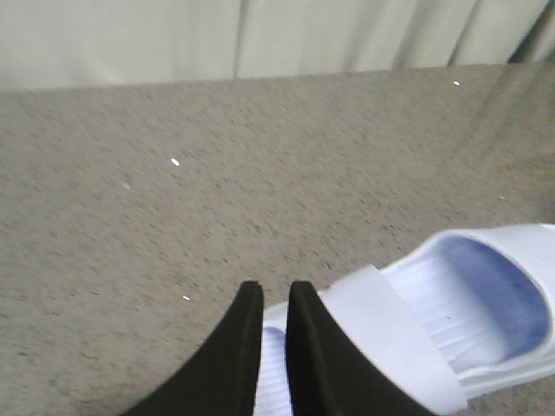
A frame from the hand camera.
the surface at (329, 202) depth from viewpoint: 15.7 inches
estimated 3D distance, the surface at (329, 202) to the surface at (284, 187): 1.8 inches
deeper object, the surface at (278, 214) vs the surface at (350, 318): the surface at (278, 214)
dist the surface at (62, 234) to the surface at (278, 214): 6.6 inches
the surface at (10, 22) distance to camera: 14.1 inches
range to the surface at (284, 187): 15.7 inches
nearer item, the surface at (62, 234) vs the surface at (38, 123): the surface at (62, 234)
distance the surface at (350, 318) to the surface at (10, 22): 14.1 inches
